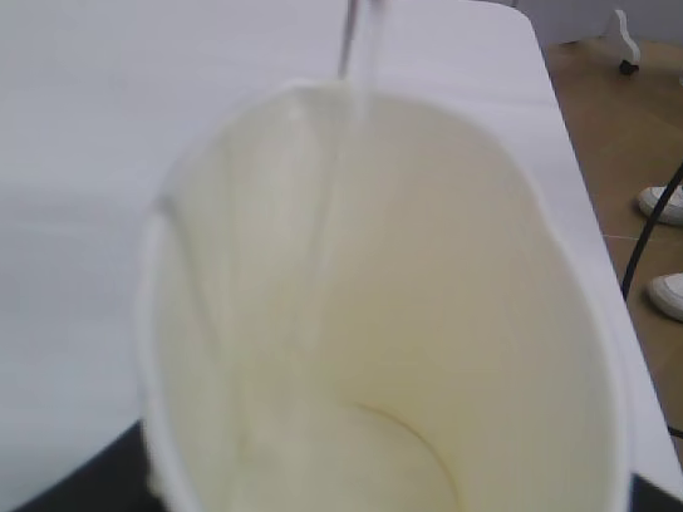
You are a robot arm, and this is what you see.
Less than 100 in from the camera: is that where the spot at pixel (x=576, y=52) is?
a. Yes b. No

a. Yes

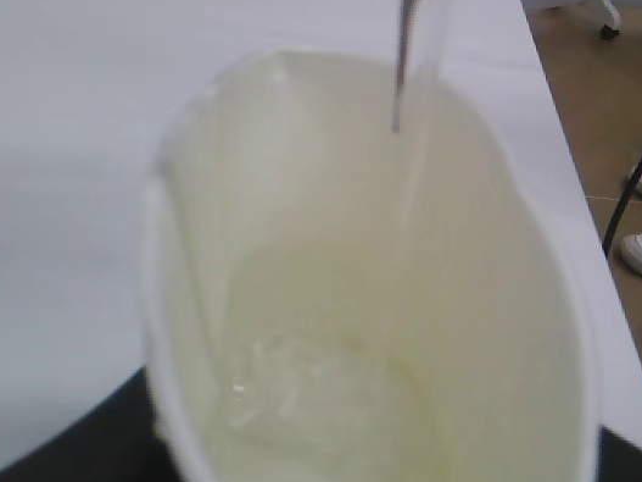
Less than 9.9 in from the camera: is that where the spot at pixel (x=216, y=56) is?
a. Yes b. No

b. No

